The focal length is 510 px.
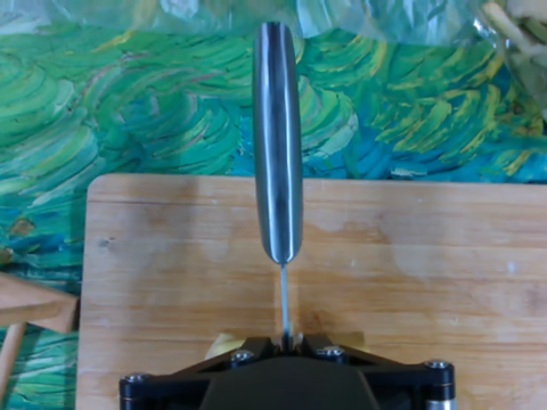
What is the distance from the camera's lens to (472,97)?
310mm

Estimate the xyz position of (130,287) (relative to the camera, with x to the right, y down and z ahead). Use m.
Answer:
(-0.080, 0.046, 0.292)

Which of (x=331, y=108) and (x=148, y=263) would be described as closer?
(x=148, y=263)

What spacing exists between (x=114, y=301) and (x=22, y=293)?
5.7 centimetres

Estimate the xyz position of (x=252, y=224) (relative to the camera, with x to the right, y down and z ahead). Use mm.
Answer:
(-12, 11, 293)

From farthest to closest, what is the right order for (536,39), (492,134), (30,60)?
1. (30,60)
2. (492,134)
3. (536,39)

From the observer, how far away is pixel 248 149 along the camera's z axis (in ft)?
1.03

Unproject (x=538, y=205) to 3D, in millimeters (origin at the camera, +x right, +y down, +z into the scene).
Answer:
(150, 0, 288)

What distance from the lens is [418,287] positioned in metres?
0.28

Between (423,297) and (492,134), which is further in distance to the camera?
(492,134)

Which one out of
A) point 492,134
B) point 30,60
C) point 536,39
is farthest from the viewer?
point 30,60

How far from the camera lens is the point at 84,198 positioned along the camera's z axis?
1.038 feet

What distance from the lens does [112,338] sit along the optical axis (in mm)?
289

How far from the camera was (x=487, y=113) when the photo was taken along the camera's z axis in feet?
1.01

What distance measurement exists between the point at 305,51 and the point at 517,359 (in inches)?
8.54

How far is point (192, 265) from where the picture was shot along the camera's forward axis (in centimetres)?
29.2

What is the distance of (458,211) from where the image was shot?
0.949 feet

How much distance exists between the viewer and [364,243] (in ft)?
0.95

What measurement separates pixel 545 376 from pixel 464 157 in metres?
0.13

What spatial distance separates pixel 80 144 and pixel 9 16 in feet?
0.31

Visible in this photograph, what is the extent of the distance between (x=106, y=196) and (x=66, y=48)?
4.03 inches

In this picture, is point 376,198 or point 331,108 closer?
point 376,198

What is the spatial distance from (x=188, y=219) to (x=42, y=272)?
98 mm
